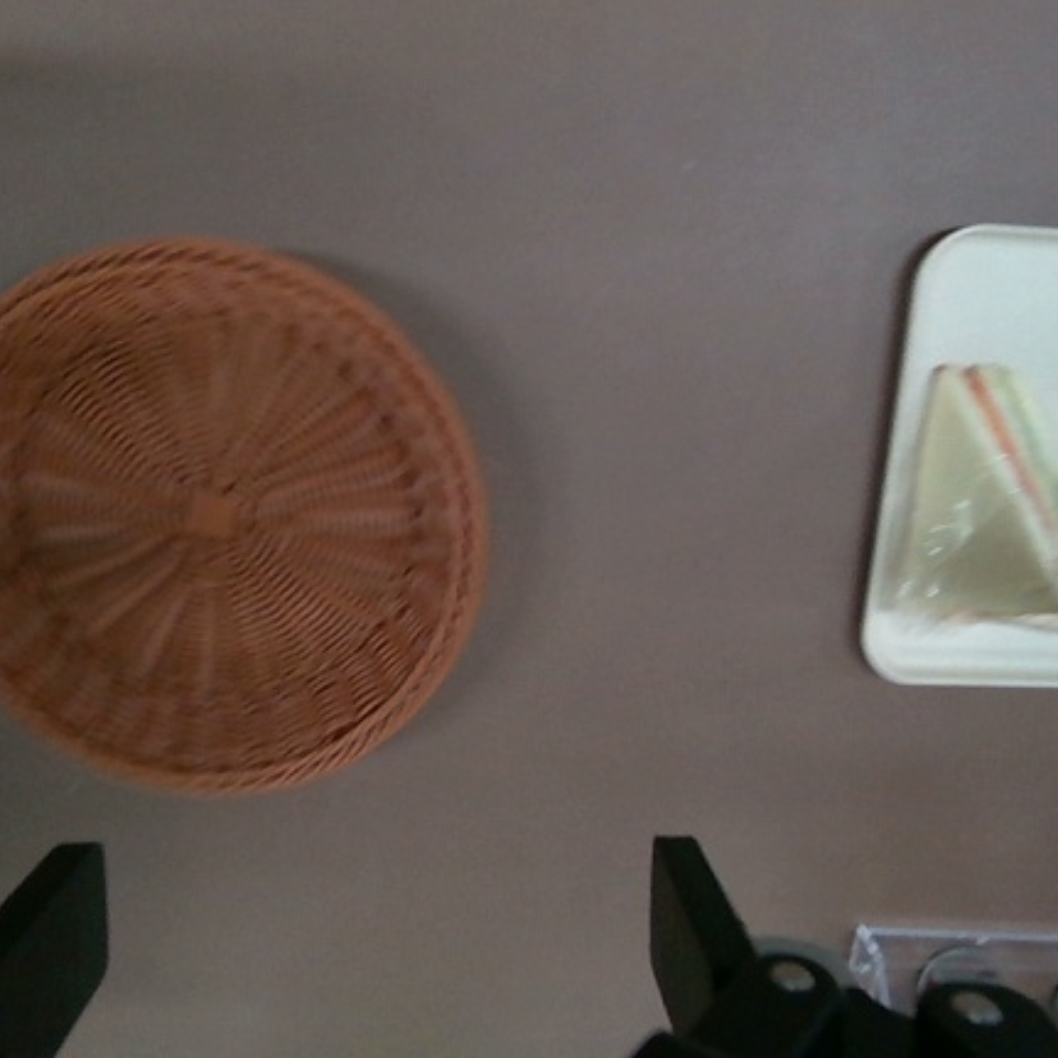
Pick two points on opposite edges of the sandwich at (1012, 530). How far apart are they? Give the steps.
True size: about 13.4 cm
Edge pixels: (1006, 619), (1024, 386)
Size in pixels = sqrt((1024 - 1006)^2 + (619 - 386)^2) = 234 px
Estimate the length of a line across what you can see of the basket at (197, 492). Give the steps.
True size: about 28.8 cm
Edge pixels: (195, 241), (195, 789)
Size in pixels = 789 - 241 = 548 px
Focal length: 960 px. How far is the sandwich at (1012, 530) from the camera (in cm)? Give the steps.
Distance = focal length * true size / size in pixels = 960 * 13.4 / 234 = 55.0 cm
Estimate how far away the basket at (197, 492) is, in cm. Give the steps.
Distance = focal length * true size / size in pixels = 960 * 28.8 / 548 = 50.5 cm
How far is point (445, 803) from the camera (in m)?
0.581
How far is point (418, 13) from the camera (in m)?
0.479
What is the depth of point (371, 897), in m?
0.594
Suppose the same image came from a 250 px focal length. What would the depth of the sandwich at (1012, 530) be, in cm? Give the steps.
Distance = focal length * true size / size in pixels = 250 * 13.4 / 234 = 14.3 cm
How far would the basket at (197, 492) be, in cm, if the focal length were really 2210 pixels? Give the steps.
Distance = focal length * true size / size in pixels = 2210 * 28.8 / 548 = 116.1 cm
